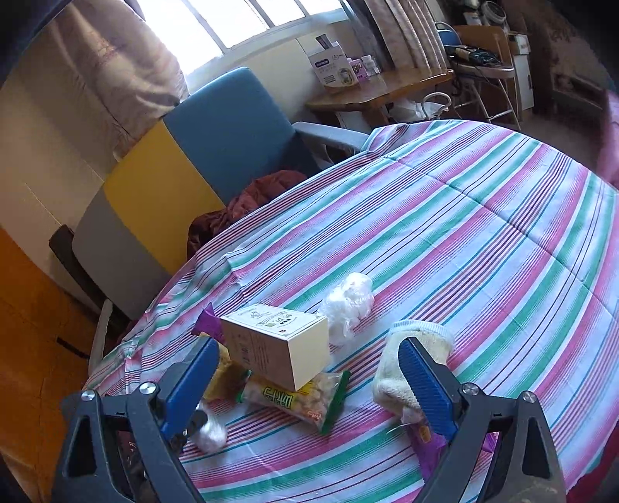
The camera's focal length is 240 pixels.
1. Quick sanity check: the spot at 228,190 more than 400 mm out from the camera?
Yes.
2. What is the depth value of the spot at 478,297?
181 mm.
3. Give me the range from the camera to the spot at 238,352.
215 mm.
4. Can you estimate how far the spot at 195,434 is from the spot at 496,278?
342 mm.
5. Can you estimate how far the spot at 228,190 is from the spot at 238,352?
723 mm.
6. Out of the spot at 496,372 and the spot at 195,434, which is closer in?
The spot at 496,372.
